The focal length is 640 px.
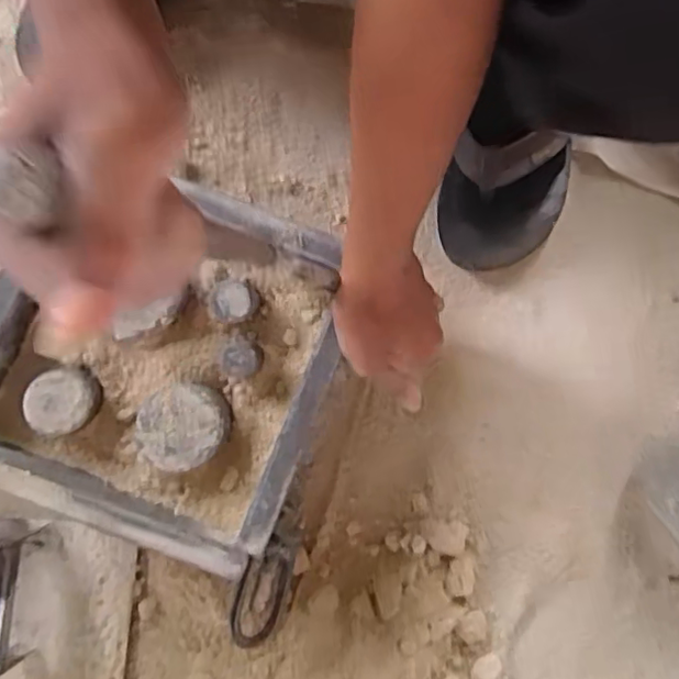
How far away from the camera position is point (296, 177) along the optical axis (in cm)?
59.4

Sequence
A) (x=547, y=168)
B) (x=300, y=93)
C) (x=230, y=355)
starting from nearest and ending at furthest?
(x=230, y=355)
(x=547, y=168)
(x=300, y=93)

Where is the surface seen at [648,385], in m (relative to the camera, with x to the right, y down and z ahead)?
(0.273, 0.039, 0.541)

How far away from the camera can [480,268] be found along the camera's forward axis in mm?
552

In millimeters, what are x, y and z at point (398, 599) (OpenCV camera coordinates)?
(53, 202, 553)

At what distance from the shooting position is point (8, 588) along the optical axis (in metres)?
0.566

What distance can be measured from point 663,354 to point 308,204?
0.347 metres

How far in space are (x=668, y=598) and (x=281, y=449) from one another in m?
0.343

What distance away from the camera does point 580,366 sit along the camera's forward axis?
0.558 metres

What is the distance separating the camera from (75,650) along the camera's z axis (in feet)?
1.974

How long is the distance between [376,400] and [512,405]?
120 millimetres

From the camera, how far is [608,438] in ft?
1.803

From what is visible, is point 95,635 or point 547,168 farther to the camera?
point 95,635

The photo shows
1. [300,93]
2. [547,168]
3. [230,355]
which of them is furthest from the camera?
[300,93]

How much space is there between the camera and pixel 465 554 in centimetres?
56.0

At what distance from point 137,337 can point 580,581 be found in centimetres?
40.4

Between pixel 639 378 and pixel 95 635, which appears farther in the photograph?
pixel 95 635

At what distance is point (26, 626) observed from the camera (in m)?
0.605

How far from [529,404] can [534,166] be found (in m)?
0.210

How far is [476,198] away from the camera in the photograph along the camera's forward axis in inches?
21.63

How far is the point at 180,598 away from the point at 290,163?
37.4 centimetres

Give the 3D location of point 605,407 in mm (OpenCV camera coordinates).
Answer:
(237, 58, 551)

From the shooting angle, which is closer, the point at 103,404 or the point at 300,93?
the point at 103,404
